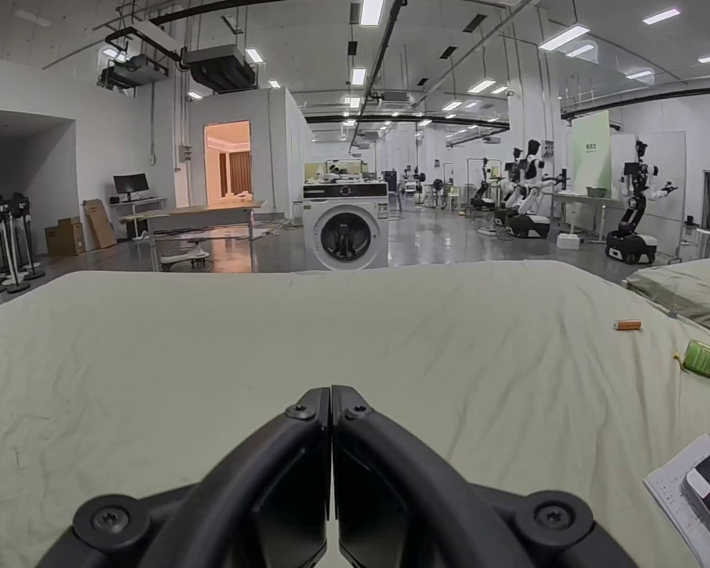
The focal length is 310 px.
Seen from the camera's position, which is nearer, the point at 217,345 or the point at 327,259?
the point at 217,345

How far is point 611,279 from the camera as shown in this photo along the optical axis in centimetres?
249.3

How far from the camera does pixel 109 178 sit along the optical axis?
4.43 meters

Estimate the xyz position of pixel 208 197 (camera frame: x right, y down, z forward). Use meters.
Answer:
(-3.360, -1.940, 6.516)

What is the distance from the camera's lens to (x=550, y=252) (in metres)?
3.60

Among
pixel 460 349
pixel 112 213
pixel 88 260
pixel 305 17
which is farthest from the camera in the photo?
pixel 305 17

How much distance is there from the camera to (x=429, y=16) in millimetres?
5616

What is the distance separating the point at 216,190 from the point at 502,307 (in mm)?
7408

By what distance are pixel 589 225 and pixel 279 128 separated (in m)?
6.56

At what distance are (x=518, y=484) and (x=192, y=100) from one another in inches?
314.37

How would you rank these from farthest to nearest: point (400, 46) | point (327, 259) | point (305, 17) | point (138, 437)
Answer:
point (400, 46), point (305, 17), point (327, 259), point (138, 437)

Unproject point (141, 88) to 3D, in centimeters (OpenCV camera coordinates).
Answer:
(-459.8, -414.3, 481.9)

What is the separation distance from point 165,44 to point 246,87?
2.46 m

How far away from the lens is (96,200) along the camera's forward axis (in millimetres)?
4095

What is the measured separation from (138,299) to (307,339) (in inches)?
20.91

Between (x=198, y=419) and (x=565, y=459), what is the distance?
45.6cm

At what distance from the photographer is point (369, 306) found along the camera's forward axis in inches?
28.43

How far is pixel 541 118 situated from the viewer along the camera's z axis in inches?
217.97

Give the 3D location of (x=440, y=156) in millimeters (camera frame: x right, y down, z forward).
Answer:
(2208, -3186, 7379)

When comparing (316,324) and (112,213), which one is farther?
(112,213)

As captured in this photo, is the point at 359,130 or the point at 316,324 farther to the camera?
the point at 359,130

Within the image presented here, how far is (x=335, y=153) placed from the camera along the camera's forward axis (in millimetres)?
7526

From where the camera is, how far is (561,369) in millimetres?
438
